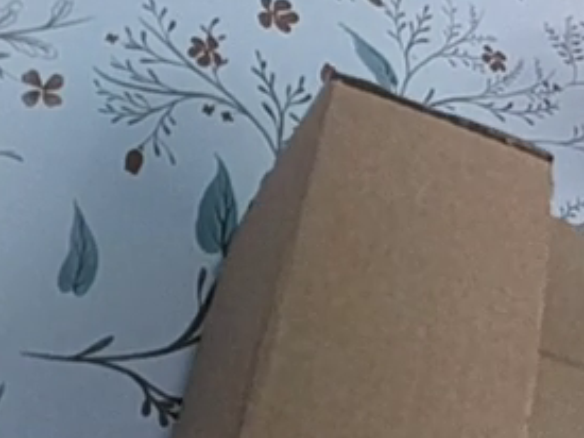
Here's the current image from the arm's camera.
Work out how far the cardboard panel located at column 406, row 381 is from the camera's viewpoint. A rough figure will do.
About 0.12 m.

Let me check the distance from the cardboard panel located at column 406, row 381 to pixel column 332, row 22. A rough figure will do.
About 0.18 m.

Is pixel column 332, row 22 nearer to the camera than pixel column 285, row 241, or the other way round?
Pixel column 285, row 241.

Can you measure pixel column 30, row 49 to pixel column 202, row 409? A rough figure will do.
About 0.13 m.

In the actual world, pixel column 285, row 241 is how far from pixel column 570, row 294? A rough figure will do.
About 0.14 m.

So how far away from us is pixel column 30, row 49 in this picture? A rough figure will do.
About 0.21 m.

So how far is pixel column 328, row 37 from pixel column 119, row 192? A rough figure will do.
About 0.11 m.

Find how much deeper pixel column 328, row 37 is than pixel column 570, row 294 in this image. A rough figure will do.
About 0.03 m.

